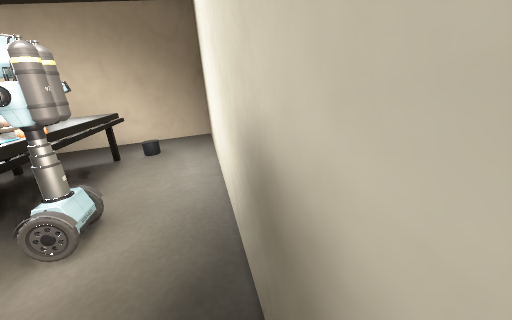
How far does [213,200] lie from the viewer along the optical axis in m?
2.328

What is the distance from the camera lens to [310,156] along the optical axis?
13.12 inches

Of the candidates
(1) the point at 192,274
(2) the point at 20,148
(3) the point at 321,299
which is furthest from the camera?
(2) the point at 20,148

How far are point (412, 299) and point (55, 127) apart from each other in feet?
10.913

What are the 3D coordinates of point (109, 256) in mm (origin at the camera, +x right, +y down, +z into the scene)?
(-998, 658, 1654)

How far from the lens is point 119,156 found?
4.116 m

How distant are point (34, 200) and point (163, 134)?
3.045 metres

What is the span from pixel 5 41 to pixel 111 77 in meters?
3.933

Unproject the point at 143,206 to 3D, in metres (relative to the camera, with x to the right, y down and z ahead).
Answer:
(-1.087, 0.449, 2.344)

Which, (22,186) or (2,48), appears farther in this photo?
(22,186)

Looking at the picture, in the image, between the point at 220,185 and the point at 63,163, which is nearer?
the point at 220,185

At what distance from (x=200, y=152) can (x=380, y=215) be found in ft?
13.356

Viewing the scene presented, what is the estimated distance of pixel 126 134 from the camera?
541.0cm

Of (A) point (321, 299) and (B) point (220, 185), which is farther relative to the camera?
(B) point (220, 185)

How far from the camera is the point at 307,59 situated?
29.8 cm

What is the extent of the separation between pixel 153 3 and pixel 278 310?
586.4 centimetres

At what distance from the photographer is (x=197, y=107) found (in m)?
5.590

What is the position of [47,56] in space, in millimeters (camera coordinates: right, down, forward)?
(-1351, -671, 1572)

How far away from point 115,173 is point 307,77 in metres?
3.765

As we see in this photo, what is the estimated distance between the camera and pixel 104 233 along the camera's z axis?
76.42 inches

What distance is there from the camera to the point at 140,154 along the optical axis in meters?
4.402

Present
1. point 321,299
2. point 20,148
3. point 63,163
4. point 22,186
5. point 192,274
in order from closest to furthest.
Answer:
1. point 321,299
2. point 192,274
3. point 20,148
4. point 22,186
5. point 63,163

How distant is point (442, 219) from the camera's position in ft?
0.497
